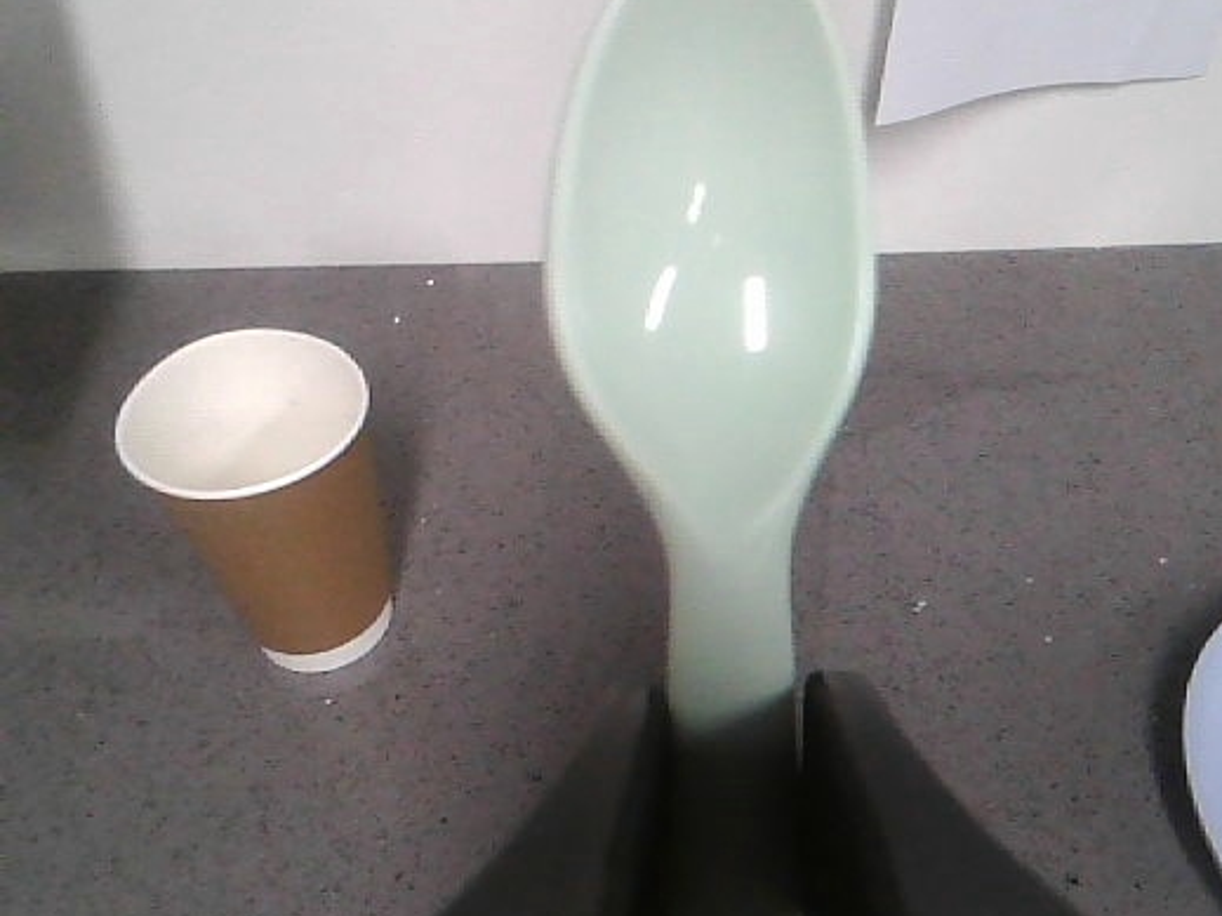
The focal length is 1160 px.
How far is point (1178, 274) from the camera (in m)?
0.71
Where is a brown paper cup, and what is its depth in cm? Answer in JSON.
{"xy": [243, 427], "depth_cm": 47.1}
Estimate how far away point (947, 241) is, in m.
0.72
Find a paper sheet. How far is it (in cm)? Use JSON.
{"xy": [992, 22], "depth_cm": 57.8}
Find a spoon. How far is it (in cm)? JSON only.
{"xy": [709, 269], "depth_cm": 14.2}
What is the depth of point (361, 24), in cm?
60.1
